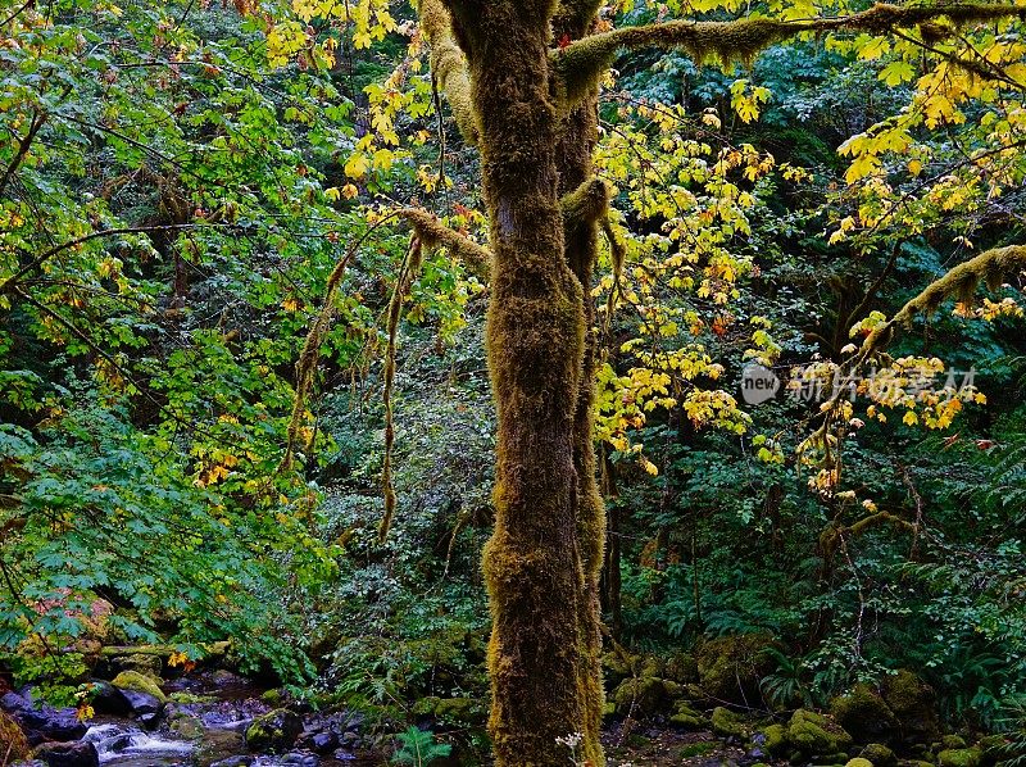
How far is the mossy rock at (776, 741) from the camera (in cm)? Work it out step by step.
Endpoints: (775, 723), (775, 755)
Actual size ≈ 34.5 cm
Apparent size = 755 − 723 = 32 px
Focal length ≈ 790 px
Distance = focal length × actual size ÷ apparent size = 790 × 34.5 ÷ 32 = 851.7 cm
